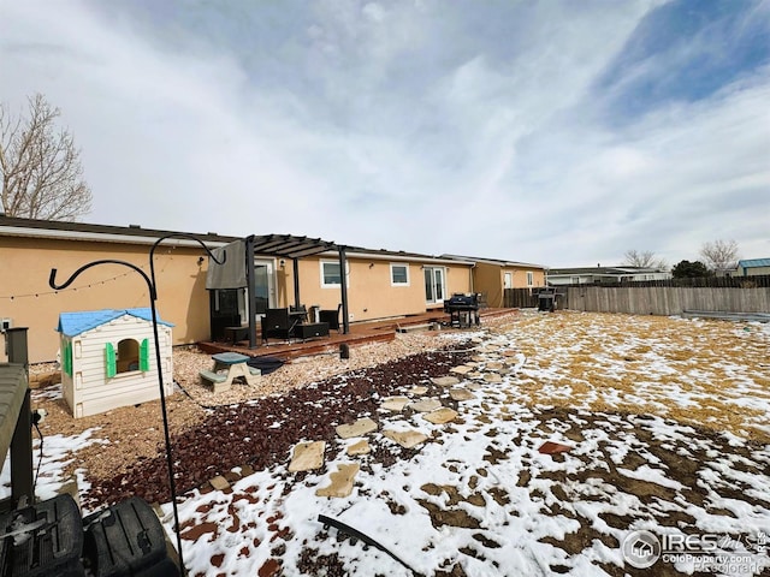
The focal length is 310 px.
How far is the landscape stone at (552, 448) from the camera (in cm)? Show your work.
Endpoints: (539, 446), (570, 451)
True size ≈ 30.4 cm
Apparent size = √((570 − 539)² + (451 − 446)²) = 31 px
Depth = focal length × true size / apparent size = 310 × 30.4 / 31 = 304.0 cm
